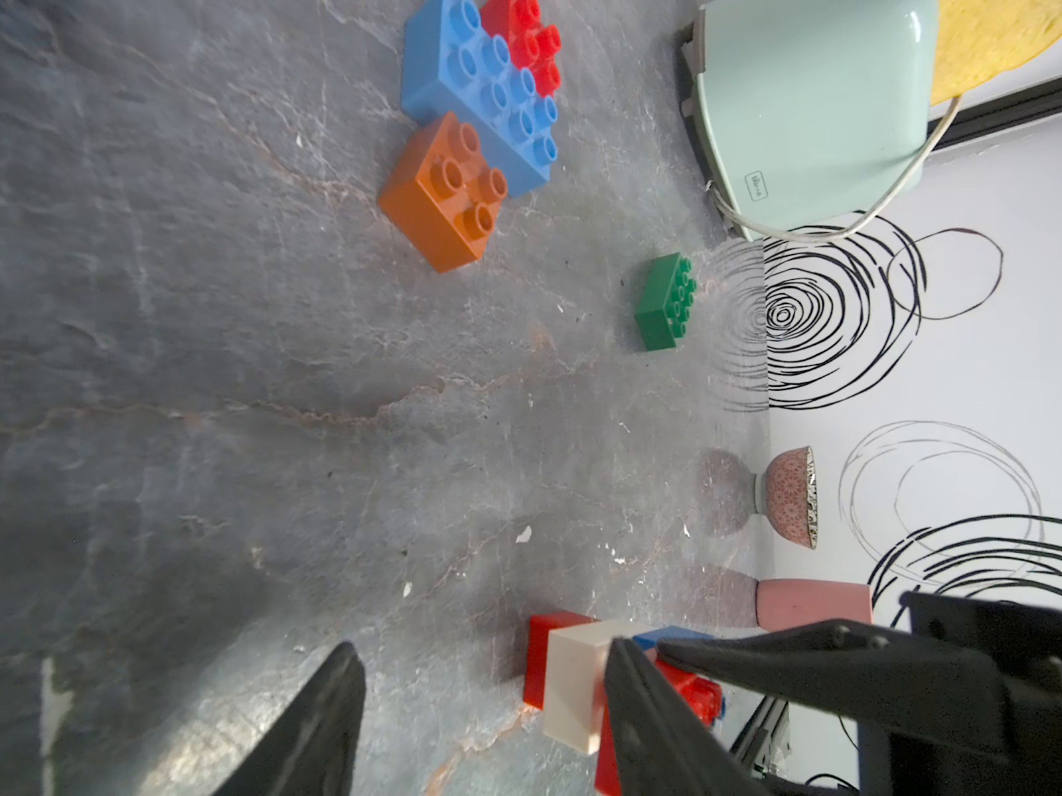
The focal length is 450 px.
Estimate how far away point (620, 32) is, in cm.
30.4
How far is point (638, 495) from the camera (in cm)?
28.3
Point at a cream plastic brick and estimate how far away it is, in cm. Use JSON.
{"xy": [577, 645], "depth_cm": 15.6}
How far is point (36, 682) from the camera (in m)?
0.077
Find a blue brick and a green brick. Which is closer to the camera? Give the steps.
Blue brick: at (462, 78), depth ≈ 14.3 cm
Green brick: at (666, 302), depth ≈ 29.0 cm
Depths: 14.3 < 29.0
Closer to the camera: blue brick
